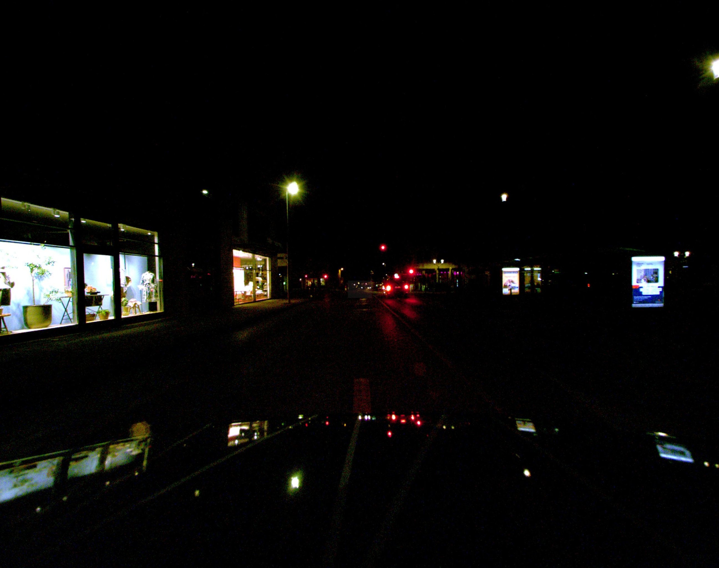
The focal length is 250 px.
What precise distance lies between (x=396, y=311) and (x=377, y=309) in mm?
1776

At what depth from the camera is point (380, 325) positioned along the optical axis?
31.2 ft

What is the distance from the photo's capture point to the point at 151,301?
393 inches

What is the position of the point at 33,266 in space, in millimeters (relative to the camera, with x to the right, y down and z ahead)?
(-9048, -560, 6973)

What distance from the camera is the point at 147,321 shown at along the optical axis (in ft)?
31.4

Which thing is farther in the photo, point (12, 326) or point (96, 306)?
point (96, 306)

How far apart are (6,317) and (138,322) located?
117 inches

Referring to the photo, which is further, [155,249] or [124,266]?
[155,249]

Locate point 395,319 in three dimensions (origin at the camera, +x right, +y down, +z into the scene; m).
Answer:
(1.44, 1.39, 10.66)

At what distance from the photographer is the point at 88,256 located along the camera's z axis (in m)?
7.61

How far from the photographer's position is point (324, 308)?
645 inches

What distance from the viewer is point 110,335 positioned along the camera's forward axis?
7657 millimetres

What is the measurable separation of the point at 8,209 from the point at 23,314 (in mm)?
2823

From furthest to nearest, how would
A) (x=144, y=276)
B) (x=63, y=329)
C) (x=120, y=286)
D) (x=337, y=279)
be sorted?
(x=337, y=279) > (x=144, y=276) > (x=120, y=286) > (x=63, y=329)

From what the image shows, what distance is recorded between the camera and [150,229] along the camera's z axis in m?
9.72

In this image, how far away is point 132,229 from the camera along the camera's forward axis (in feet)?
29.5

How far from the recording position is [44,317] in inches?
265

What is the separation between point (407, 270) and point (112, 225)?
135ft

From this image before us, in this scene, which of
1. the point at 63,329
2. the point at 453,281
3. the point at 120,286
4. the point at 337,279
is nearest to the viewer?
the point at 63,329

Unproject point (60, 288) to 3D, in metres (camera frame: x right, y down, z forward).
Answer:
(-9.01, 0.03, 7.56)

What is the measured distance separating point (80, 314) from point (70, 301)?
0.58 meters

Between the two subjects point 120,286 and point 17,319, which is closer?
point 17,319

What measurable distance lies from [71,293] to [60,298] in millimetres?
861
